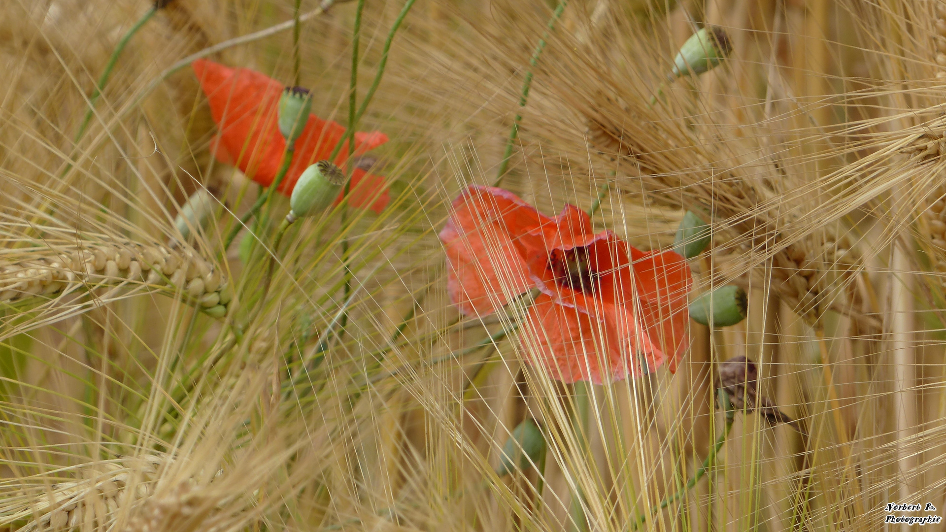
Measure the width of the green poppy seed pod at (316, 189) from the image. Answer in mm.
9 millimeters.
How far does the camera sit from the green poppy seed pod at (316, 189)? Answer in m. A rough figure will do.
0.18 meters.
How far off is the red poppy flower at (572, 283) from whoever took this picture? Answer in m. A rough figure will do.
0.19 meters.
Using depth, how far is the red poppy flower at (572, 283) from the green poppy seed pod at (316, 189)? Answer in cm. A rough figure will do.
6 centimeters.
